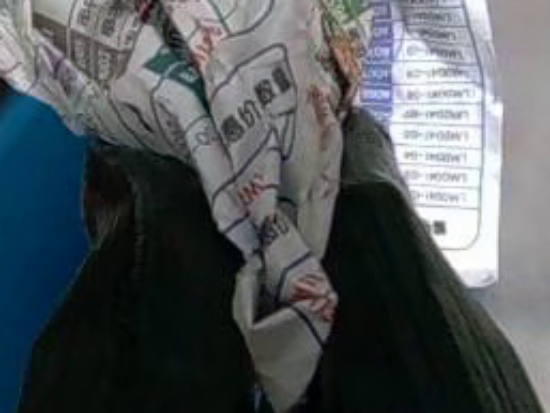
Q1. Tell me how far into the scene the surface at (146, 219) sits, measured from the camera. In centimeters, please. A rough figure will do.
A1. 6 centimeters.

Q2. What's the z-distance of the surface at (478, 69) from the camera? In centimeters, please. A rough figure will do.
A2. 12 centimeters.

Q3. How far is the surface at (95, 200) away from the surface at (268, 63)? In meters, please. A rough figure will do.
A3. 0.02 meters.

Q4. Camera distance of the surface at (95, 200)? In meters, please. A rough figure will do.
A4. 0.08 meters.

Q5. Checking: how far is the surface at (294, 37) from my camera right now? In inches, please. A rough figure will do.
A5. 3 inches.

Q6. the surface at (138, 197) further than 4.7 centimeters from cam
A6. Yes.

